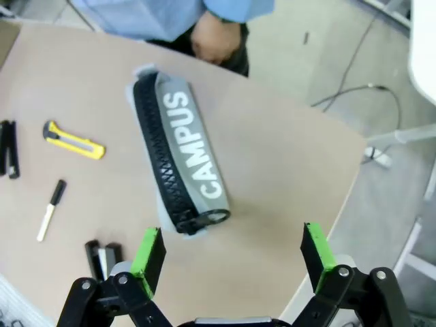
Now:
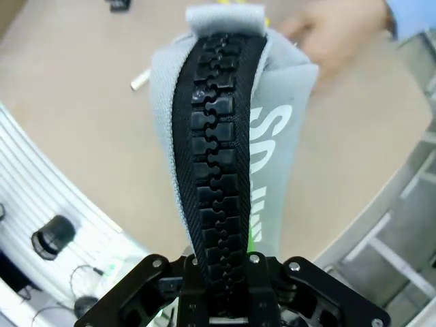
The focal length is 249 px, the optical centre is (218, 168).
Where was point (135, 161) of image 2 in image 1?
[64, 295]
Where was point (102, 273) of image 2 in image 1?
out of view
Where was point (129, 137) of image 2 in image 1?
[53, 277]
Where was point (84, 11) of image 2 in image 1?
out of view
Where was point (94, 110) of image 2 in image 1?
[28, 259]
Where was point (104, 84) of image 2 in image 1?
[27, 239]
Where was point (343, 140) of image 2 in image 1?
[225, 240]
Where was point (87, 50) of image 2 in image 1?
[10, 214]
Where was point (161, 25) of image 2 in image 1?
[40, 184]
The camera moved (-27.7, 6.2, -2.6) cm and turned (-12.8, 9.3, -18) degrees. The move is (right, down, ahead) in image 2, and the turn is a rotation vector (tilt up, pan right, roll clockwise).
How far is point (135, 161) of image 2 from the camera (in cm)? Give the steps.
In image 1: (64, 295)
Lens distortion: too large to triangulate
Depth by eye ≈ 37.7 cm
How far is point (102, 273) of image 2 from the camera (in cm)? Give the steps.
In image 1: out of view, so can't triangulate
Depth by eye ≈ 54.2 cm
